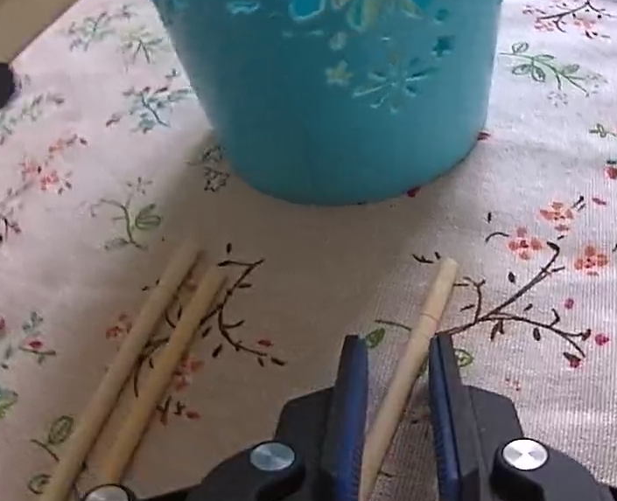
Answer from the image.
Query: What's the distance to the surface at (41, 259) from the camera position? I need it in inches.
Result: 7.0 inches
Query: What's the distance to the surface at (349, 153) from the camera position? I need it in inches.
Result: 5.9 inches
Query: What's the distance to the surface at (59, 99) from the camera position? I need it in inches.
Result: 9.7 inches
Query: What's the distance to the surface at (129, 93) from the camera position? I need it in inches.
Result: 9.2 inches
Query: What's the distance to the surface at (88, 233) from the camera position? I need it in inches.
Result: 7.2 inches
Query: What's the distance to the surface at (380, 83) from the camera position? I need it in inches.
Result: 5.1 inches
